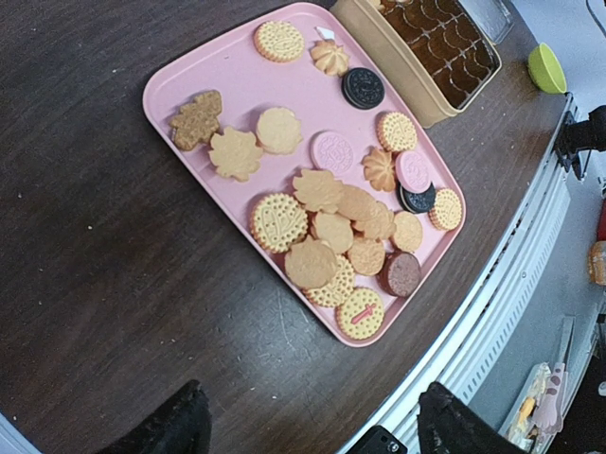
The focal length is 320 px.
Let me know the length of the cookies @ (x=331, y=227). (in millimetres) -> 41 millimetres
